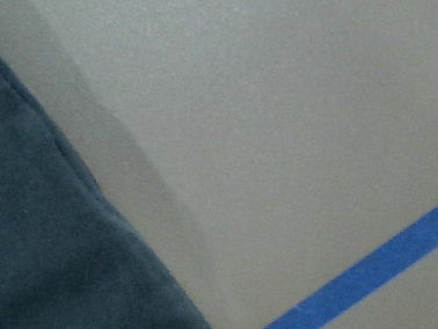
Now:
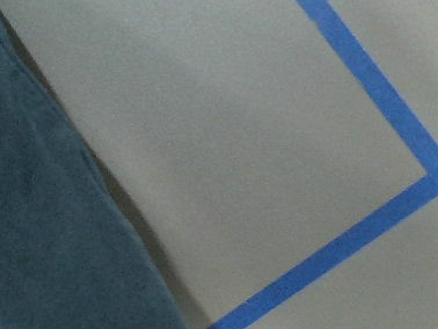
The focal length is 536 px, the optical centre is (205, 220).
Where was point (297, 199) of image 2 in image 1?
[370, 156]
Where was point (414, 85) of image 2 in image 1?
out of view
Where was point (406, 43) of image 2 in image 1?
out of view
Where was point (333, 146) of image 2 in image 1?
[423, 79]
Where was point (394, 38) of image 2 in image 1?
out of view
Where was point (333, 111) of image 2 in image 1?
[422, 29]
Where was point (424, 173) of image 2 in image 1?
out of view
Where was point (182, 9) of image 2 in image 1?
out of view
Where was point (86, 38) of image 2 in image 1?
out of view
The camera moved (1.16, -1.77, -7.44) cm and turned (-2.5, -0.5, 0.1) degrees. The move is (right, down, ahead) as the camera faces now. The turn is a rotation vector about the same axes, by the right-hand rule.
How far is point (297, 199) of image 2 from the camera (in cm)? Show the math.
In image 1: (370, 156)
Lens distortion: small
With the camera's turn undone = (370, 156) rotated by (2.5, 0.5, -0.1) degrees = (376, 132)
Parallax in x = 376 - 297 = 79 px
Pixels from centre = 376 - 205 = 171 px
Depth = (focal length * move right - pixels from centre * move ahead) / parallax = (536 * 1.16 - 171 * (-7.44)) / 79 = (621.76 - (-1272.24)) / 79 = 1894 / 79 = 24.0 cm
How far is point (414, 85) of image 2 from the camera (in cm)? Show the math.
In image 1: out of view, so can't triangulate
Depth by eye: about 22.7 cm
